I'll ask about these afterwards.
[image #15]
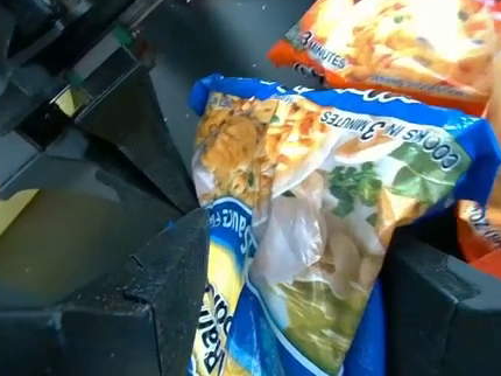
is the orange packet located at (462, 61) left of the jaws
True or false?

False.

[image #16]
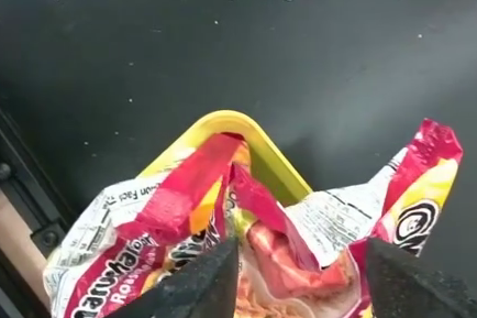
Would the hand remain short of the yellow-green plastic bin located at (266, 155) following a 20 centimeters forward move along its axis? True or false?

False.

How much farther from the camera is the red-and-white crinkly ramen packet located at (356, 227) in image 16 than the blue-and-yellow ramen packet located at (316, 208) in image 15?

3.0 centimeters.

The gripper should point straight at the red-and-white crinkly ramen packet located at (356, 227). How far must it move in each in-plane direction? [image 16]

1.9 centimeters right and 0.3 centimeters up.

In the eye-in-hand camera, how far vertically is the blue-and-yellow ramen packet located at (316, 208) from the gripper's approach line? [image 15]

1.5 centimeters up.

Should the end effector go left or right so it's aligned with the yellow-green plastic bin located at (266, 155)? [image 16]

Left.

